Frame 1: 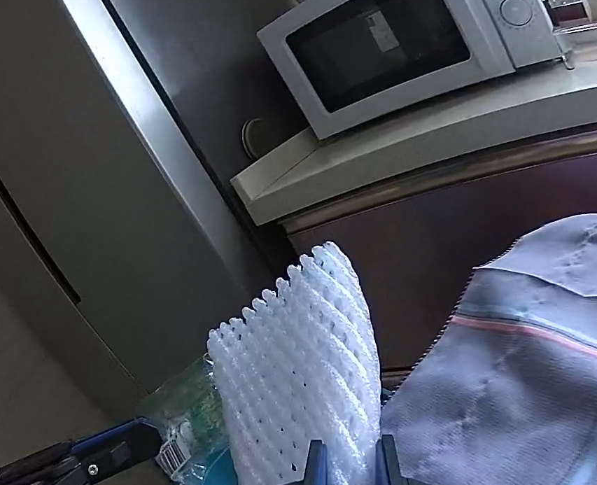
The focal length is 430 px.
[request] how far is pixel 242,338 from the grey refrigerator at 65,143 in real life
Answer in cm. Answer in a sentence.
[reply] Taking depth into account, the grey refrigerator at 65,143 and pixel 242,338 are 61.8 centimeters apart.
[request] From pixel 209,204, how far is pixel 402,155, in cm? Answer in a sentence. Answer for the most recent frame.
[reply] The direct distance between pixel 209,204 and pixel 402,155 works out to 28.2 centimeters.
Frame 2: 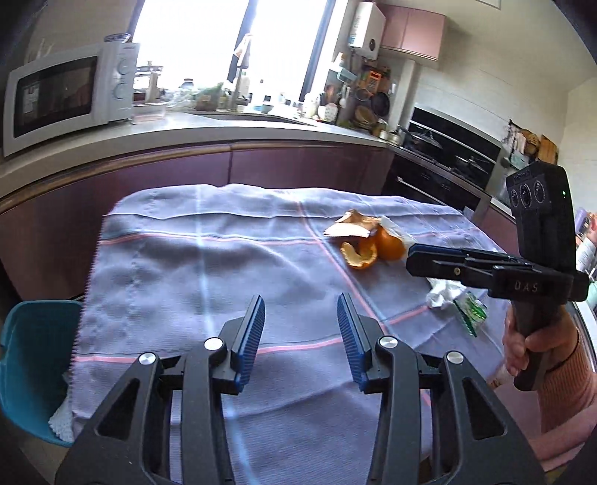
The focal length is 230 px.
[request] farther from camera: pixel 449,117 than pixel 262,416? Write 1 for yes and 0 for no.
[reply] 1
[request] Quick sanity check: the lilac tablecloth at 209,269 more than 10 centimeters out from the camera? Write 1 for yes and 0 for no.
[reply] 1
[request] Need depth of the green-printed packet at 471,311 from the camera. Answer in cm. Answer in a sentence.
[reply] The estimated depth of the green-printed packet at 471,311 from the camera is 23.4 centimeters.
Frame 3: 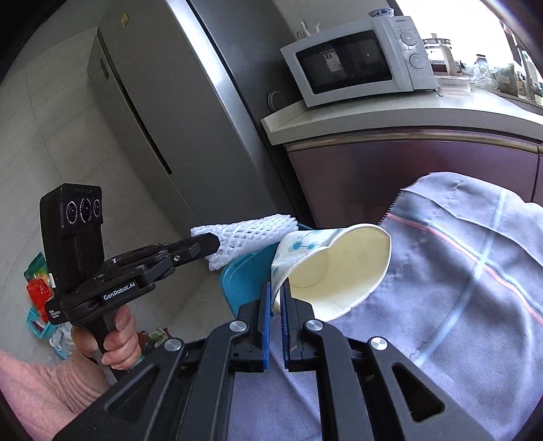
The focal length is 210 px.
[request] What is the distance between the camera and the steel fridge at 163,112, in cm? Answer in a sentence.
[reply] In this image, the depth of the steel fridge at 163,112 is roughly 54.8 centimeters.
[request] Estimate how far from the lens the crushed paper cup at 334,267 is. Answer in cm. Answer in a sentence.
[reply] The distance between the lens and the crushed paper cup at 334,267 is 16.8 centimeters.
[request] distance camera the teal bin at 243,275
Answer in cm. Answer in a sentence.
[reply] The range from the camera to the teal bin at 243,275 is 39.1 centimeters.
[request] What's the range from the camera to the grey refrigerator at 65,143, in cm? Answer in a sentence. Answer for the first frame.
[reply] Along the camera's viewing axis, the grey refrigerator at 65,143 is 62.5 centimeters out.
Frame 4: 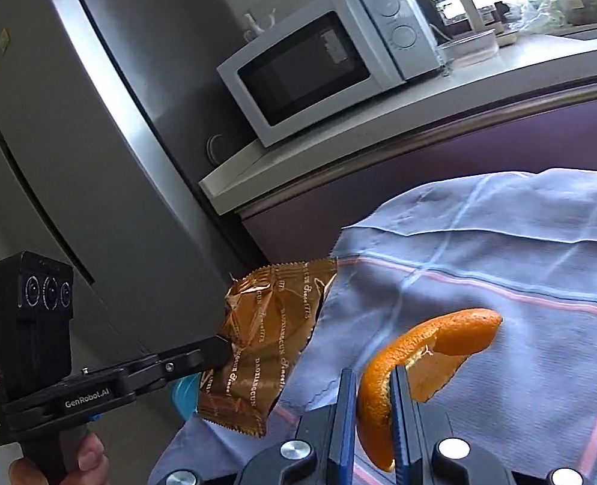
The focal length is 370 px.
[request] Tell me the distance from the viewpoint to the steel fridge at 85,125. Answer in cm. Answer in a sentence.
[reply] The estimated depth of the steel fridge at 85,125 from the camera is 64.4 centimeters.
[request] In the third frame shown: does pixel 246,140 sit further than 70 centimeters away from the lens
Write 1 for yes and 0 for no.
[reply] 0
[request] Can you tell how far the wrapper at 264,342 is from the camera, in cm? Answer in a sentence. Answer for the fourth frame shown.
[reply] From where the picture was taken, the wrapper at 264,342 is about 22.0 centimeters away.
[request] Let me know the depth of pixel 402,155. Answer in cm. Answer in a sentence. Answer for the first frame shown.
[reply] Seen from the camera, pixel 402,155 lies at a depth of 50.5 centimeters.
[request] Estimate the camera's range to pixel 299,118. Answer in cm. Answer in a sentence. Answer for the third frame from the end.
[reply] Pixel 299,118 sits 139.7 centimeters from the camera.
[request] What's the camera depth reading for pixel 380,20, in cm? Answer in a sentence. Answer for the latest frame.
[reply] From the lens, pixel 380,20 is about 62.3 centimeters away.
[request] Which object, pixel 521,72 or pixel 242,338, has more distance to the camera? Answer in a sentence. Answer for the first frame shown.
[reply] Depth comparison of pixel 521,72 and pixel 242,338: the farther is pixel 521,72.
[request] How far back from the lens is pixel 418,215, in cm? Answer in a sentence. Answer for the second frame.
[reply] Pixel 418,215 is at a depth of 51.4 centimeters.
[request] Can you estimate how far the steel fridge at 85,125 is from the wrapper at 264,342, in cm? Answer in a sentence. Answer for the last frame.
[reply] The distance separating the wrapper at 264,342 and the steel fridge at 85,125 is roughly 67.5 centimeters.
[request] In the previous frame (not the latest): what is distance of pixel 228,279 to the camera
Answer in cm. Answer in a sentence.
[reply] Pixel 228,279 lies at roughly 36.4 centimeters from the camera.
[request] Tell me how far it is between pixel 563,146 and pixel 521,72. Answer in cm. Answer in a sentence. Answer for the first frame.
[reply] The straight-line distance between pixel 563,146 and pixel 521,72 is 25.4 centimeters.
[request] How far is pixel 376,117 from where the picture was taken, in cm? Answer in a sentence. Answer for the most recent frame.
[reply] The distance from the camera to pixel 376,117 is 54.1 centimeters.
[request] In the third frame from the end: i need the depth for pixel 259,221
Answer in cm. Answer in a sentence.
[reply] Pixel 259,221 has a depth from the camera of 31.8 centimeters.
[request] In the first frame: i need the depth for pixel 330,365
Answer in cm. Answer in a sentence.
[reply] Pixel 330,365 has a depth from the camera of 12.8 centimeters.
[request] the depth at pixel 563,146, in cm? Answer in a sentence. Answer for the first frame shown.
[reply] Along the camera's viewing axis, pixel 563,146 is 40.4 centimeters out.
